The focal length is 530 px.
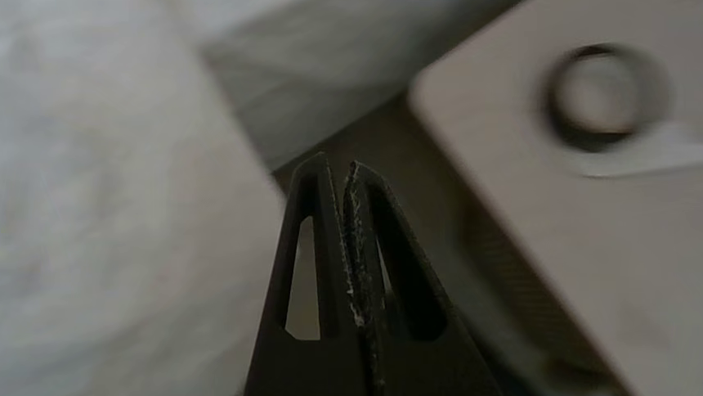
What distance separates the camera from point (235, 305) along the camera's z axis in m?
0.217

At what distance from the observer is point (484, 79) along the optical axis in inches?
12.15

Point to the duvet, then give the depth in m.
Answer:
[8,193], 0.156 m

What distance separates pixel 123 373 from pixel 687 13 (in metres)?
0.364

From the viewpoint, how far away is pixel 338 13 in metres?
0.282

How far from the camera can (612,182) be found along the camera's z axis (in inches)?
12.44

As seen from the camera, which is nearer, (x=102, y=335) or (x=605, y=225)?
(x=102, y=335)

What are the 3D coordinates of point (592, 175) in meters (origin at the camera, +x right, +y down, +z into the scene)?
(0.138, -0.013, 0.313)

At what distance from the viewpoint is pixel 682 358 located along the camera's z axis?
307mm

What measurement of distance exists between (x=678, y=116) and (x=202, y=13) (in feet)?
0.910

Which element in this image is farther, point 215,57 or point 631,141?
point 631,141

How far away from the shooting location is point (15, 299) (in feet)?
0.516

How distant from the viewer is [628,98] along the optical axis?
0.314m

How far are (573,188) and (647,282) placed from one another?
0.222ft

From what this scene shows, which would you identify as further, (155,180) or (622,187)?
(622,187)

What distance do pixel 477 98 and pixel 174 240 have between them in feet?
0.638

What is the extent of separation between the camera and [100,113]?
0.173 metres

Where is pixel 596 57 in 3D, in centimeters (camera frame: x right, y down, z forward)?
(14.2, -8.2, 31.8)
